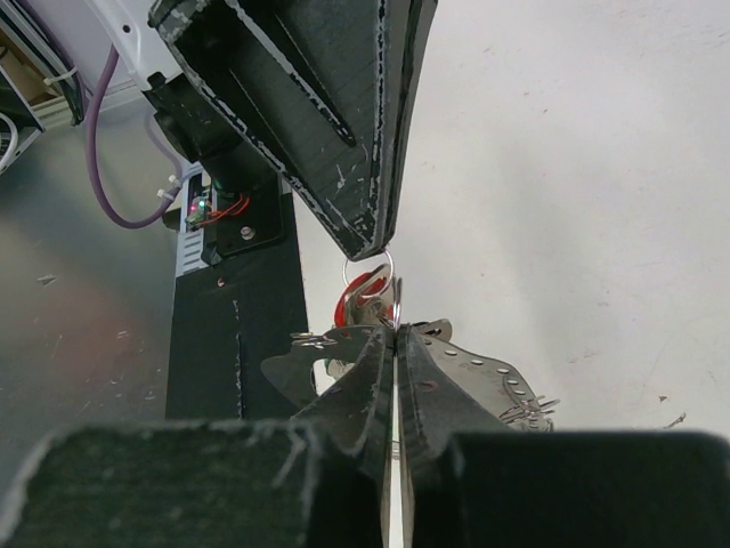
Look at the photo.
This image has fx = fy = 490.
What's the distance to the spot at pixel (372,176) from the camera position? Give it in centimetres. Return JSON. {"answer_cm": 13.8}
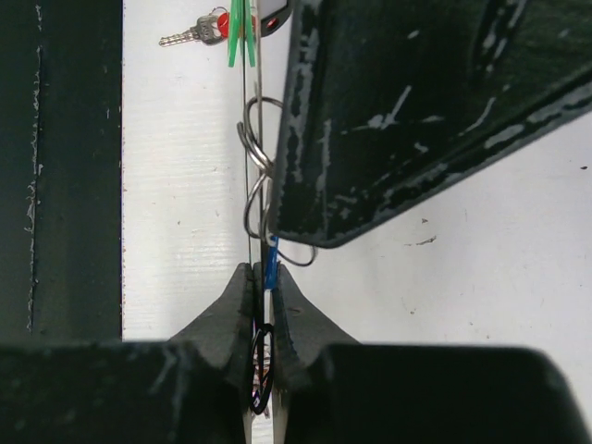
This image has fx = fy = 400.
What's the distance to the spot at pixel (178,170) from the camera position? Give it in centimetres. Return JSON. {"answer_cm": 29.8}
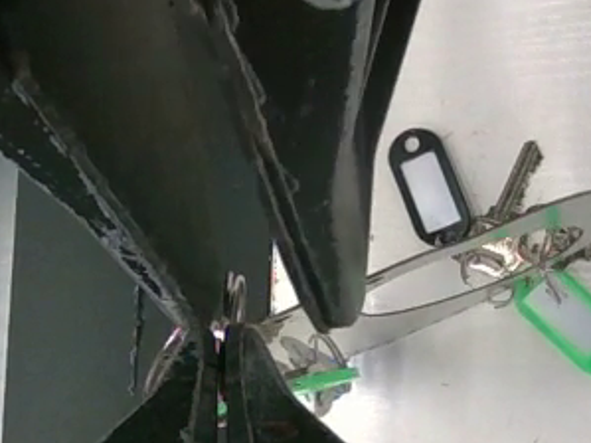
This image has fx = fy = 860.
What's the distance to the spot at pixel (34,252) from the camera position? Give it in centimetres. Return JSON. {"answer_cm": 38.9}
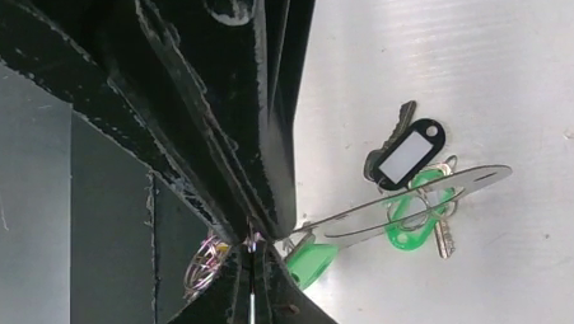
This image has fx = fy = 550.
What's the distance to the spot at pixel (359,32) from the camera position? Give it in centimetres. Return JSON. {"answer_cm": 33.7}
